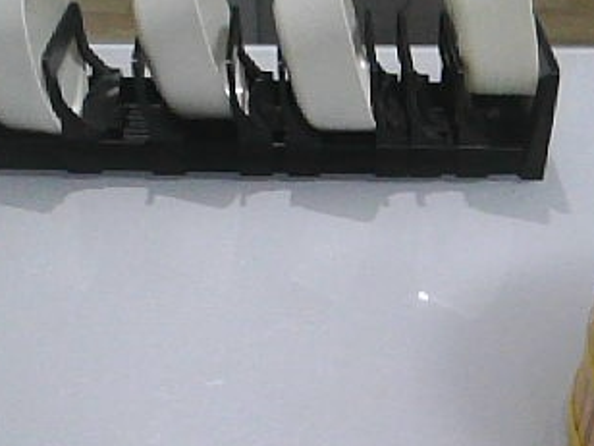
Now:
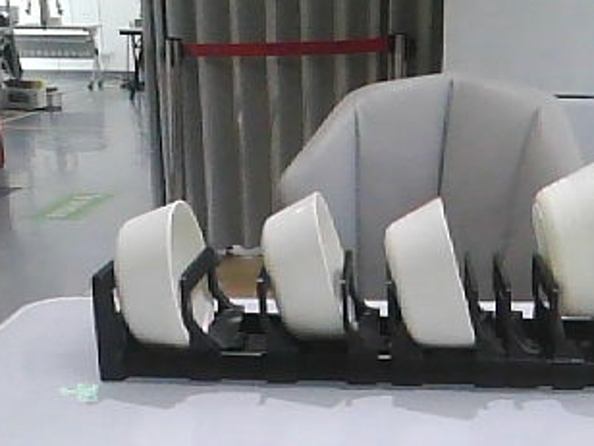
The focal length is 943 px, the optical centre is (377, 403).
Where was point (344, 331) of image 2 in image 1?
[232, 113]
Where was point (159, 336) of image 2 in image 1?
[26, 121]
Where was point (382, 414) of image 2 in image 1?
[279, 215]
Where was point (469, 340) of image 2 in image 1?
[369, 124]
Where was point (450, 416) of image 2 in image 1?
[349, 215]
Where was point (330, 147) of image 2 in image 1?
out of view
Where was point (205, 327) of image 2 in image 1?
[77, 106]
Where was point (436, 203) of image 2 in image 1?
out of view
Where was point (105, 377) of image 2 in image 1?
out of view
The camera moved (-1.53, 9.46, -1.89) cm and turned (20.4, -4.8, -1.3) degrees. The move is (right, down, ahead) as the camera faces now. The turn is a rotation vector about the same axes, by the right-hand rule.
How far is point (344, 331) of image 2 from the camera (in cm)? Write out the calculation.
Match in image 1: (232, 113)
Lens distortion: small
With the camera's turn undone = (232, 113) rotated by (-20.4, 4.8, 1.3) degrees = (320, 456)
Shift in y = 456 - 331 = 125 px
Pixels from centre = 456 - 403 = 53 px
Depth = (focal length * move down - pixels from centre * move ahead) / shift = (943 * 9.46 - 53 * (-1.89)) / 125 = (8920.78 - (-100.17)) / 125 = 9020.95 / 125 = 72.2 cm
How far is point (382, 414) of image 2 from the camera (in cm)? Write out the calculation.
Match in image 1: (279, 215)
Lens distortion: small
With the camera's turn undone = (279, 215) rotated by (-20.4, 4.8, 1.3) degrees = (360, 553)
Shift in y = 553 - 414 = 139 px
Pixels from centre = 553 - 403 = 150 px
Depth = (focal length * move down - pixels from centre * move ahead) / shift = (943 * 9.46 - 150 * (-1.89)) / 139 = (8920.78 - (-283.5)) / 139 = 9204.28 / 139 = 66.2 cm
